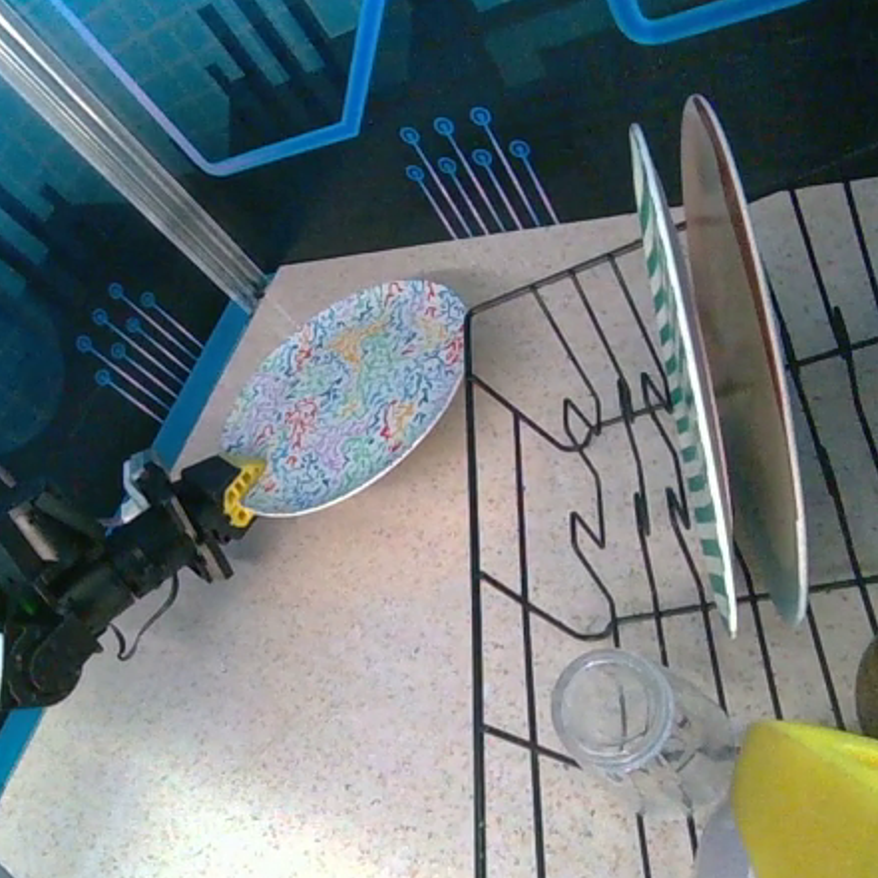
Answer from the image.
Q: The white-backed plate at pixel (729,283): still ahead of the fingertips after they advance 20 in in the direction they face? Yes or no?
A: No.
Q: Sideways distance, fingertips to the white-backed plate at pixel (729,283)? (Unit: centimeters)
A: Right 15.6 cm.
